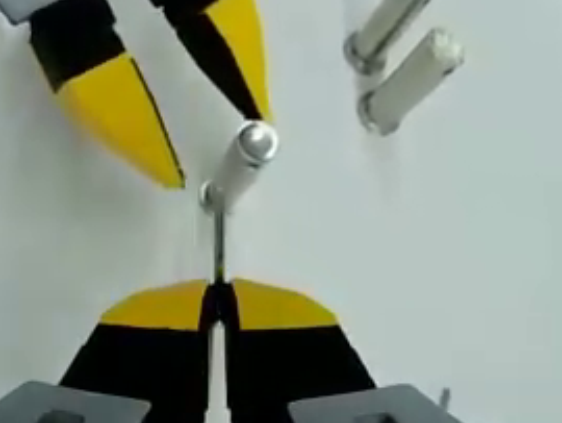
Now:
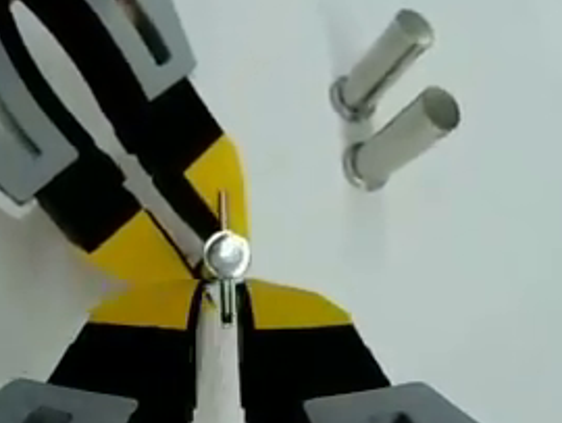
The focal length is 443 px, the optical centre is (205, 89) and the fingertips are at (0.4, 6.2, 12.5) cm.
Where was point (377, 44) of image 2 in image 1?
out of view
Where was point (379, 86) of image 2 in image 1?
[389, 38]
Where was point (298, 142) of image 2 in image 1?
[317, 95]
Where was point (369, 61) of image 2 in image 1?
[378, 15]
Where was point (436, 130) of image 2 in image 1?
[441, 67]
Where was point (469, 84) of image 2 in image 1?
[472, 44]
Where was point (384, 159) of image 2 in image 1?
[394, 101]
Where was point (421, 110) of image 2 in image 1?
[427, 50]
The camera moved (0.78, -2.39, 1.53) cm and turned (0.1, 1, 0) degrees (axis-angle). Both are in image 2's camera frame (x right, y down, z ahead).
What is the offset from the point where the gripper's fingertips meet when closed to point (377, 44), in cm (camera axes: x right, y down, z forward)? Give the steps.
Match in image 1: out of view, so can't triangulate
Depth ≈ 18.7 cm
Right of the camera ≈ 7.7 cm
Down from the camera ≈ -2.0 cm
Offset = (right, down, depth) - fingertips = (7.7, -2.0, 18.7) - (0.4, 6.2, 12.5) = (7.3, -8.2, 6.2) cm
Between the fingers? no
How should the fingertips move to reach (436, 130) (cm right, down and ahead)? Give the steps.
Match in image 1: (441, 67)
Lens distortion: too large to triangulate
Depth ≈ 14.8 cm
Right of the camera ≈ 8.5 cm
Down from the camera ≈ 1.5 cm
Offset = (right, down, depth) - fingertips = (8.5, 1.5, 14.8) - (0.4, 6.2, 12.5) = (8.1, -4.7, 2.3) cm
Between the fingers? no
